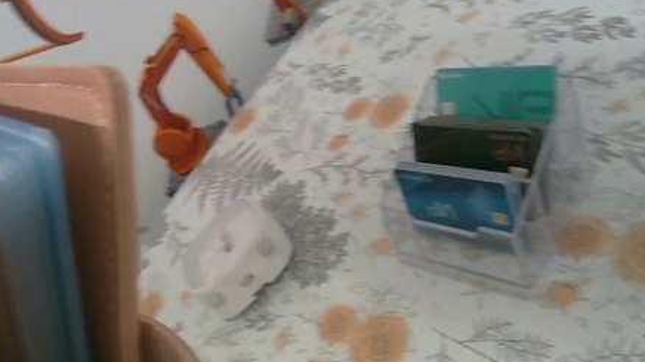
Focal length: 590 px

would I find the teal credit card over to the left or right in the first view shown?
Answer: Right.
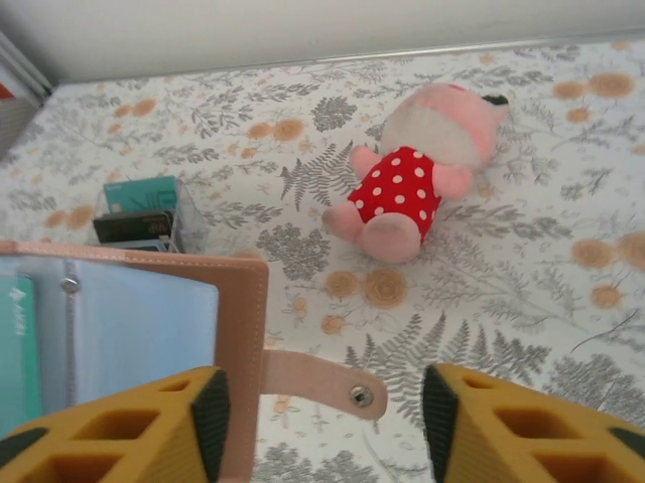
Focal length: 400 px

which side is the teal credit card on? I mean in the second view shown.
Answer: Left.
